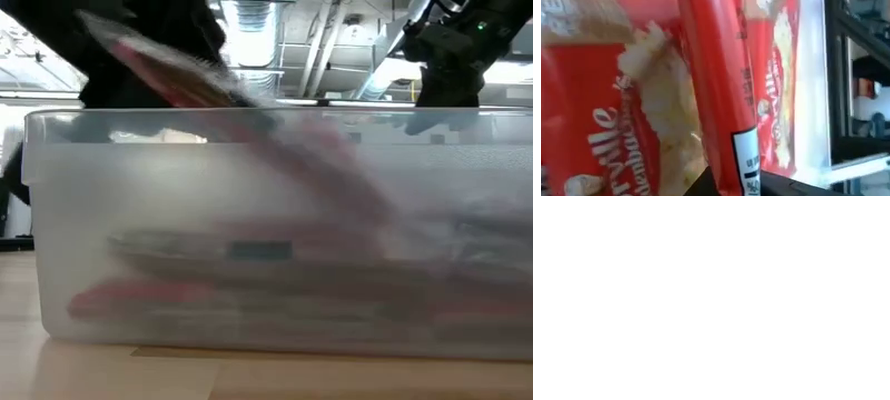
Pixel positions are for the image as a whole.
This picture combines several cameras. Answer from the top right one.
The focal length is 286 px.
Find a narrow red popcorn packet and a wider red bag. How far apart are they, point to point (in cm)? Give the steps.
Narrow red popcorn packet: pixel (714, 74), depth ≈ 6.8 cm
Wider red bag: pixel (605, 127), depth ≈ 11.8 cm
Difference in the image plane ≈ 4.4 cm
Depth difference = 11.8 - 6.8 = 5.0 cm
Distance = √(difference in the image plane² + depth difference²) = √(4.4² + 5.0²) = 6.7 cm
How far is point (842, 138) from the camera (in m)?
0.50
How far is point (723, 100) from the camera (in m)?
0.07
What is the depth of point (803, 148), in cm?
41.3
